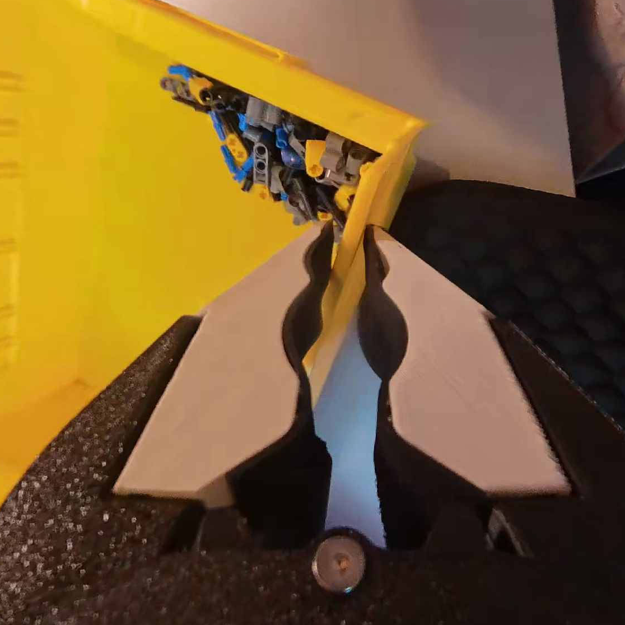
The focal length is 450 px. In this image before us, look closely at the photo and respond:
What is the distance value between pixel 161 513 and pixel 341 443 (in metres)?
0.250

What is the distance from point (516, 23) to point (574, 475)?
0.709 feet

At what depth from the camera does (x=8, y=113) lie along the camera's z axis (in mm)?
230

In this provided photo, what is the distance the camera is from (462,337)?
9.0 cm

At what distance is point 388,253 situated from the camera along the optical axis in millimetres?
117

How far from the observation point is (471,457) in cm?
6.8

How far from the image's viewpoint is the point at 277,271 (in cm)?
11.2

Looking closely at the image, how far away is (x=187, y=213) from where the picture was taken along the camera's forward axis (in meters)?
0.271

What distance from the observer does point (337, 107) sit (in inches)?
5.77

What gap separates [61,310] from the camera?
31.4cm

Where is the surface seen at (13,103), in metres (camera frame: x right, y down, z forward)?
(-0.146, -0.104, 0.230)

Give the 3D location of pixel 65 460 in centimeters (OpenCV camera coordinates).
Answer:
(-3.6, 2.2, 7.3)

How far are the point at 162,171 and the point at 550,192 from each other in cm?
21.5

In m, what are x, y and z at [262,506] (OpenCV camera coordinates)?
(-0.008, 0.031, 0.077)

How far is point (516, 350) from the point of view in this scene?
0.086 m
